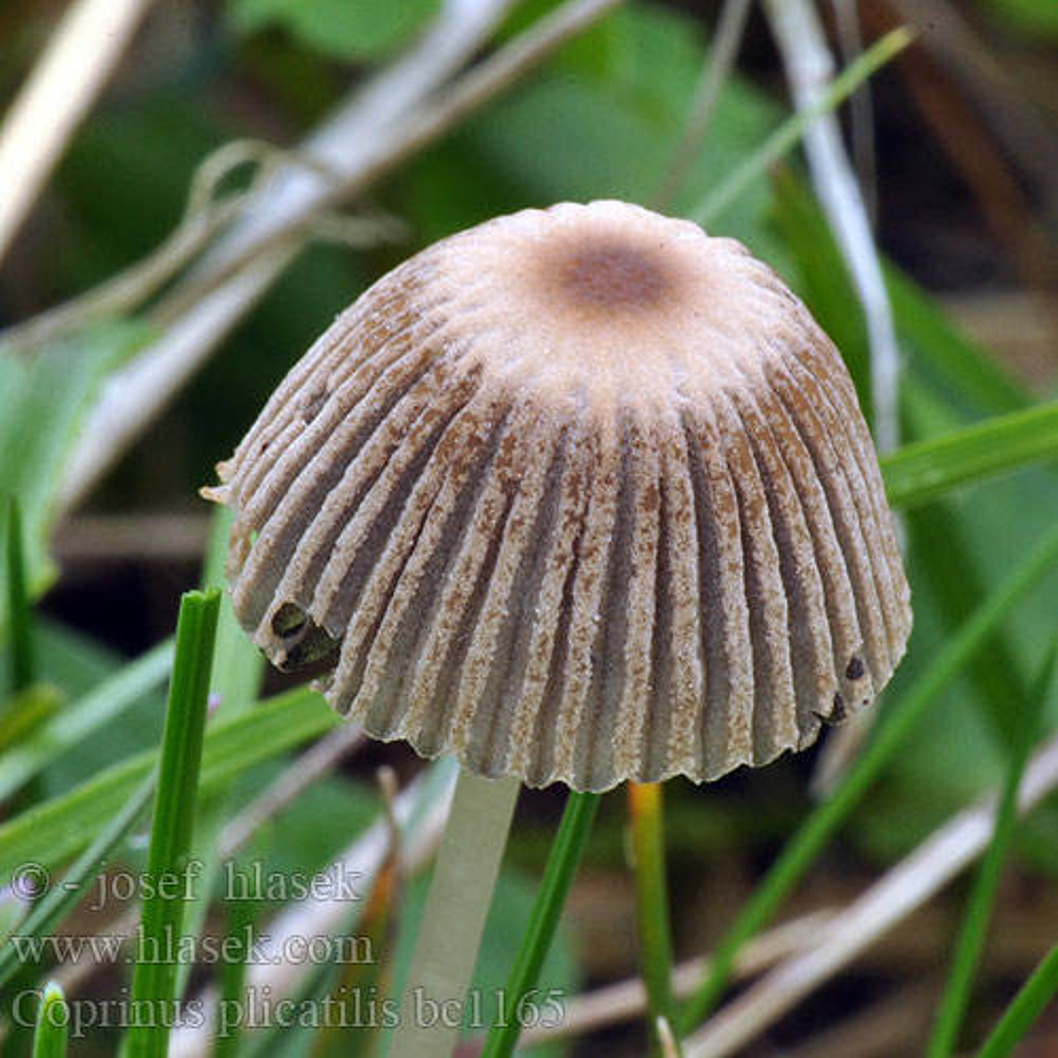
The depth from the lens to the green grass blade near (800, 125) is 86 mm.
